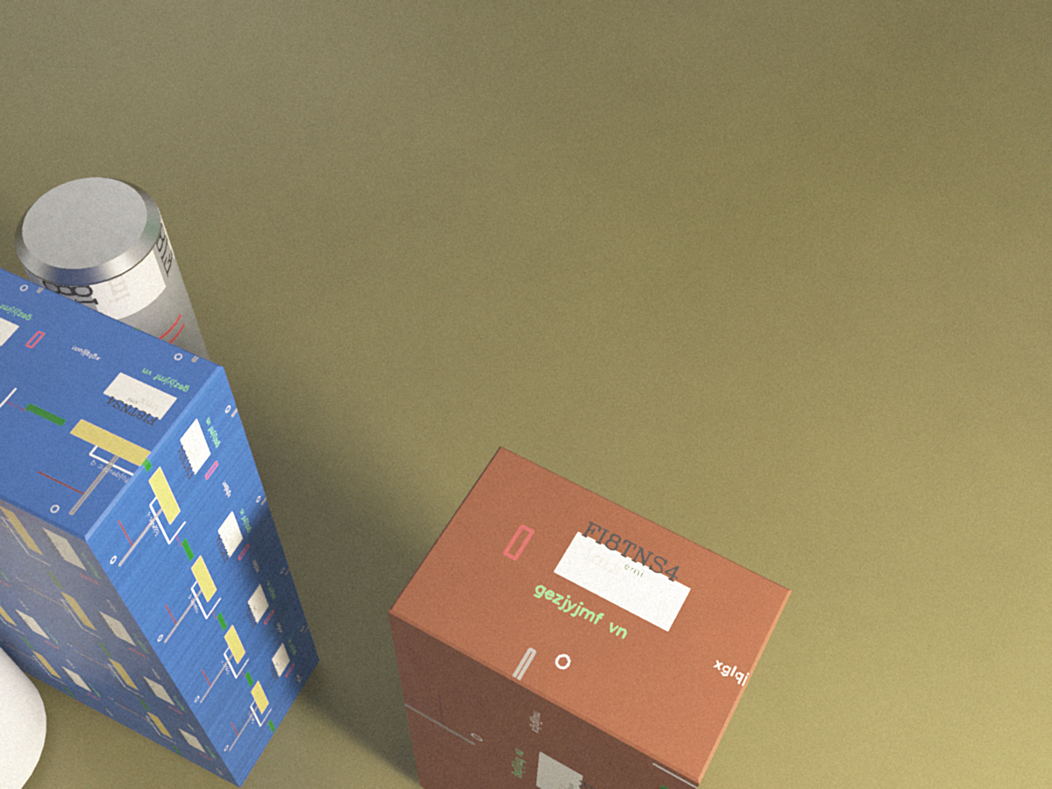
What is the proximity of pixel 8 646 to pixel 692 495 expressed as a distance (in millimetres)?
288

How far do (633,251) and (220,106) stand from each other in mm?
247

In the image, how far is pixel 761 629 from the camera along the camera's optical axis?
0.324 metres

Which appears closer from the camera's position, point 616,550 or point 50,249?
point 616,550

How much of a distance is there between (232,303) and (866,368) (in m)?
0.311

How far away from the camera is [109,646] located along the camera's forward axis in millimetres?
370

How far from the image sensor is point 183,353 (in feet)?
1.044

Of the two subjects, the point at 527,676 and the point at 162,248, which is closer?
the point at 527,676

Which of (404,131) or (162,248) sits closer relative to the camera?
(162,248)

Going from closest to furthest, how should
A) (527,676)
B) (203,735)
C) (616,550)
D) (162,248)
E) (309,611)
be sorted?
(527,676)
(616,550)
(203,735)
(162,248)
(309,611)

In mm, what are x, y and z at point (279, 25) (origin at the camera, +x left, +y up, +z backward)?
(146, 217, -708)

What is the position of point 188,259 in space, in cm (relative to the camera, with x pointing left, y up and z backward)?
(17.1, 6.9, -60.8)

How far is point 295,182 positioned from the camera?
2.095ft

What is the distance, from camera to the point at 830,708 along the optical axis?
0.485 meters

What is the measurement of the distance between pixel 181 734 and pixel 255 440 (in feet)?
0.513

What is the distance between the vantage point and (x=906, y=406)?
1.861ft

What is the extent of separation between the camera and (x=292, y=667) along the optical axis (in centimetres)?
46.3

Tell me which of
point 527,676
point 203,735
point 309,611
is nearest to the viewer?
point 527,676

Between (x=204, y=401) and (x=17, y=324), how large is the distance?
5.7 cm

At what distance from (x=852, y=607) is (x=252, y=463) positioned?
0.906 ft

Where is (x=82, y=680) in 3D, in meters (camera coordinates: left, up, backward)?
(0.162, -0.105, -0.439)

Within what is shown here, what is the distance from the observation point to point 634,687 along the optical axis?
1.030 feet

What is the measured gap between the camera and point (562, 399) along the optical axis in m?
0.565
